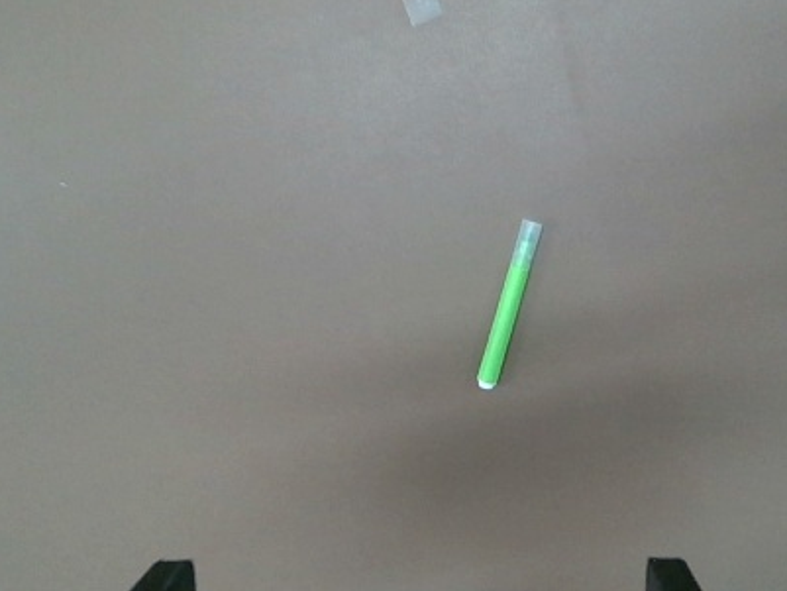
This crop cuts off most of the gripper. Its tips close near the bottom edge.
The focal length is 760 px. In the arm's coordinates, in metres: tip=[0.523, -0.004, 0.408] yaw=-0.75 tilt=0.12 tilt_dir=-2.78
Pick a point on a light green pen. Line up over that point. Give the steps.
Light green pen: at (528, 238)
Where the gripper would land: (486, 263)
Error right in the image ≈ 0.032 m
Error up in the image ≈ 0.019 m
Image right, in the arm's axes = (cos(yaw), sin(yaw)) = (cos(-0.75), sin(-0.75)) = (0.732, -0.682)
Image up, in the arm's axes = (-sin(yaw), cos(yaw)) = (0.682, 0.732)
Move = error right × image right + error up × image up = 0.032 × (0.732, -0.682) + 0.019 × (0.682, 0.732) = (0.036, -0.008) m
Target = tip + move = (0.523, -0.004) + (0.036, -0.008) = (0.559, -0.012) m
Length of the move = √(0.036² + (-0.008)²) = 0.037 m
Already lined up (within 0.02 m)? 0.037 ≥ 0.02, so no
